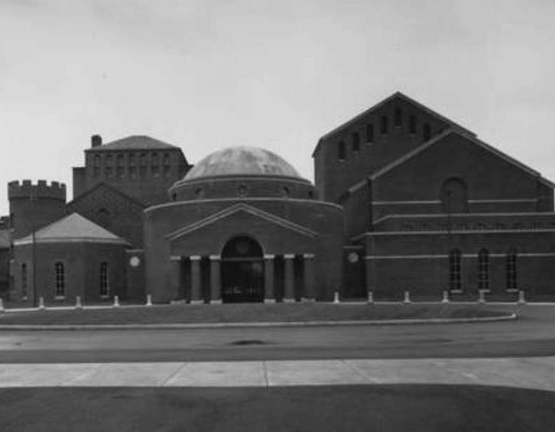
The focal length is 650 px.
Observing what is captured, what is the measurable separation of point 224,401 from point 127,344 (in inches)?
418

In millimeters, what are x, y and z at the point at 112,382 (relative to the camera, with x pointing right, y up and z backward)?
(-3066, -3092, -12256)

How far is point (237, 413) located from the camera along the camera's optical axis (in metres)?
9.40

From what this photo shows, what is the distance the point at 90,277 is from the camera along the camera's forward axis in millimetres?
52132

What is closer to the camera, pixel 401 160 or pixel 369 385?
pixel 369 385

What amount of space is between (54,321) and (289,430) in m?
22.9

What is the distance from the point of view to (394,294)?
4902cm

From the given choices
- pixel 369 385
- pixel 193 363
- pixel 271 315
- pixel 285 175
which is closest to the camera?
pixel 369 385

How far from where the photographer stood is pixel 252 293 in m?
47.7

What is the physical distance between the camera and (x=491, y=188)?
53818 mm

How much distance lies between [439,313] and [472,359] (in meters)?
14.0

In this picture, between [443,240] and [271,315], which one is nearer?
[271,315]

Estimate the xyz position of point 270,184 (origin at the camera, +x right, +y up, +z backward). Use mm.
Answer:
(-567, 2525, -52249)

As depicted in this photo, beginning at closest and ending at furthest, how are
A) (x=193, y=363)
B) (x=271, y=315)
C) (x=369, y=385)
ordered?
(x=369, y=385) → (x=193, y=363) → (x=271, y=315)

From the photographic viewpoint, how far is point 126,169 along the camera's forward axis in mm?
72922

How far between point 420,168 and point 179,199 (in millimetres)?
20090

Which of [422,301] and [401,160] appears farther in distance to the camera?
[401,160]

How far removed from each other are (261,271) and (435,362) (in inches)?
1329

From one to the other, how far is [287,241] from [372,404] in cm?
3577

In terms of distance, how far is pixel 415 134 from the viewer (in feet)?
199

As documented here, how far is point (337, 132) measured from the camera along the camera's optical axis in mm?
60900

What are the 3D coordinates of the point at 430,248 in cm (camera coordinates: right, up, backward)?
(1151, -239, -4949)

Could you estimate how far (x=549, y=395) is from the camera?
10552 mm
